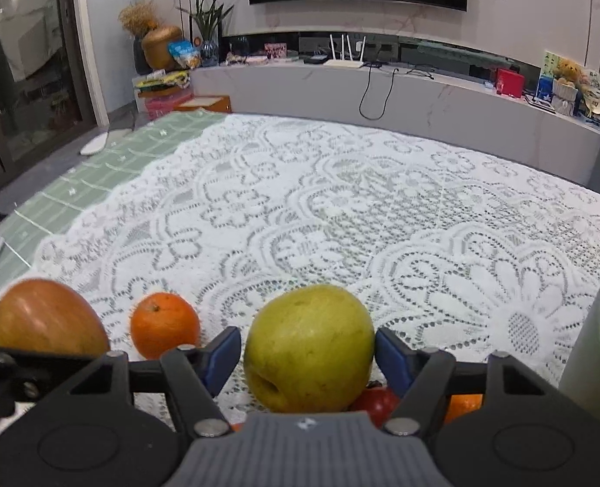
Give the depth of the surface at column 383, row 301 relative to the camera. (in mm) A rough figure will do. Use a full sentence.
Answer: The distance between the lens and the surface at column 383, row 301 is 214mm.
Give the depth of the surface at column 473, row 462 relative to the camera. (in mm) A rough figure will do. Use a full sentence.
Answer: The distance between the lens and the surface at column 473, row 462 is 40mm.
Give the depth of the surface at column 388, row 15 relative to the camera. (in mm) A rough figure will do. Use a full sentence.
Answer: The distance between the lens and the surface at column 388, row 15 is 1369mm.
Give the depth of the surface at column 385, row 236 relative to the camera. (in mm) A rough figure will do. Use a full sentence.
Answer: The distance between the lens and the surface at column 385, row 236 is 270mm.
